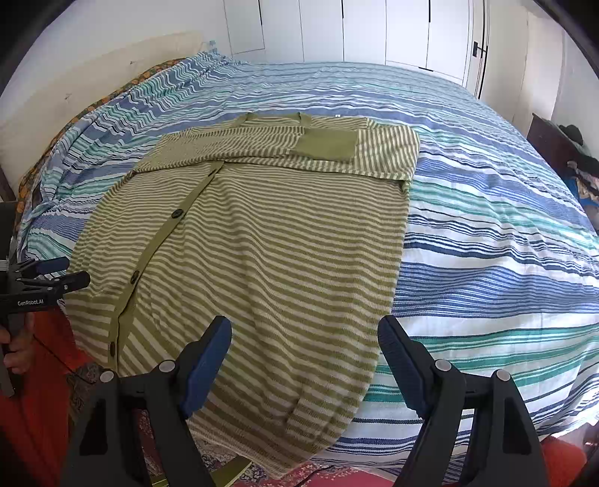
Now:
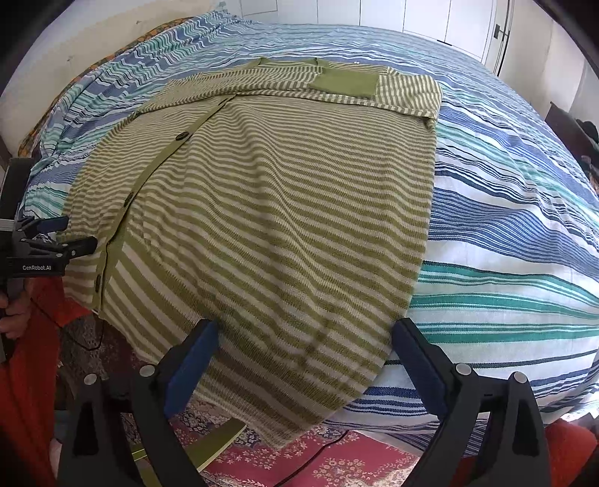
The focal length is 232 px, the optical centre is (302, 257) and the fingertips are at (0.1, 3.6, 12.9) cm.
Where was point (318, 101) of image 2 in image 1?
[300, 170]
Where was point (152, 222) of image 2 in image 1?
[159, 305]
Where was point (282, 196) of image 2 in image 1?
[265, 288]
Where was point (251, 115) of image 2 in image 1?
[237, 192]
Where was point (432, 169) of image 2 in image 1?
[401, 244]
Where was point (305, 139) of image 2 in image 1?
[286, 223]
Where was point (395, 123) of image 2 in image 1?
[370, 192]
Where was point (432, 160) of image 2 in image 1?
[402, 233]
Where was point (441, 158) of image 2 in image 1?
[412, 227]
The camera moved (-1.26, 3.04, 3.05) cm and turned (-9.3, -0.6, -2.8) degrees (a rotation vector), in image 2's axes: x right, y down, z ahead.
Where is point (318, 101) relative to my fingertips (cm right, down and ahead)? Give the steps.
In image 1: (300, 170)
Lens distortion: too large to triangulate
Estimated depth ≈ 22.9 cm
Right of the camera ≈ 1.9 cm
Down from the camera ≈ -18.6 cm
From the fingertips = (right, down, depth) - fingertips = (1.9, -18.6, 22.9) - (0.1, 3.6, 12.9) = (1.8, -22.2, 10.0) cm
Between the fingers? no
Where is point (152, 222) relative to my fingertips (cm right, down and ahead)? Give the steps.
In image 1: (159, 305)
Lens distortion: too large to triangulate
Estimated depth ≈ 13.7 cm
Right of the camera ≈ -10.6 cm
Down from the camera ≈ -2.5 cm
From the fingertips = (right, down, depth) - fingertips = (-10.6, -2.5, 13.7) - (0.1, 3.6, 12.9) = (-10.7, -6.1, 0.8) cm
Between the fingers? no
